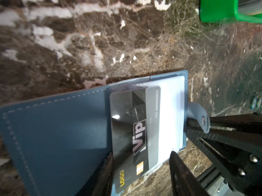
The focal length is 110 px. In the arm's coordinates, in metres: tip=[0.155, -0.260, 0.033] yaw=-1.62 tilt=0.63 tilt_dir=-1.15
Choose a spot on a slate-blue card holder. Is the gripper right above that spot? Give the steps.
Slate-blue card holder: at (55, 136)
Going straight down, the gripper lands at: (133, 151)
Error right in the image: about -0.055 m
Error up in the image: about 0.027 m
Image right, in the arm's axes = (cos(yaw), sin(yaw)) = (cos(-1.62), sin(-1.62)) = (-0.049, -0.999)
Image up, in the arm's axes = (-sin(yaw), cos(yaw)) = (0.999, -0.049)
Move = error right * image right + error up * image up = -0.055 * (-0.049, -0.999) + 0.027 * (0.999, -0.049) = (0.030, 0.054) m
Target = tip + move = (0.155, -0.260) + (0.030, 0.054) = (0.185, -0.206) m
Distance to move = sqrt(0.030^2 + 0.054^2) = 0.062 m
Lined up (within 0.02 m)? 0.062 >= 0.02, so no
